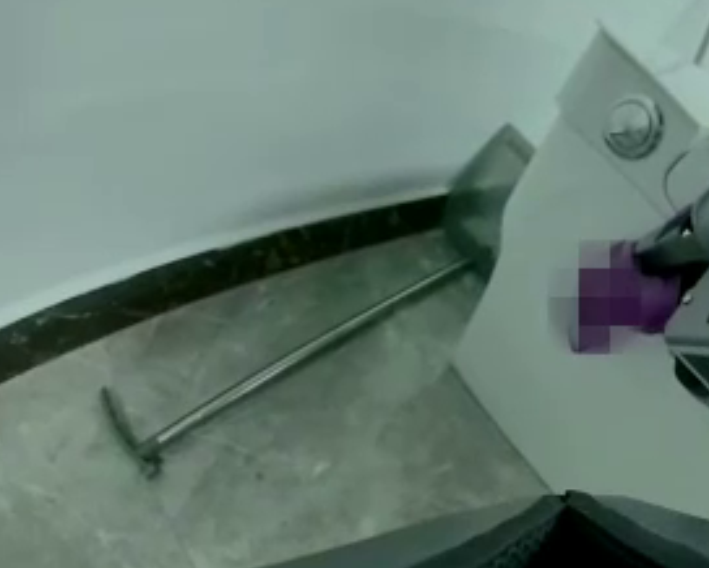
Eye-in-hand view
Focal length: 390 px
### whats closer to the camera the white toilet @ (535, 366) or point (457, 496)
The white toilet @ (535, 366)

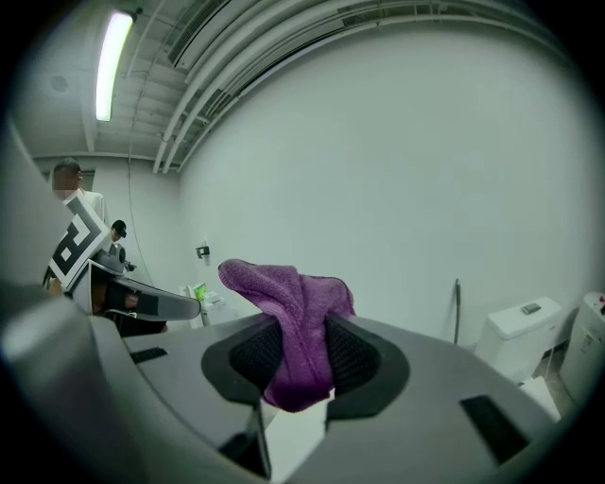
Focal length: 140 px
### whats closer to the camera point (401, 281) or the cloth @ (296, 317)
The cloth @ (296, 317)

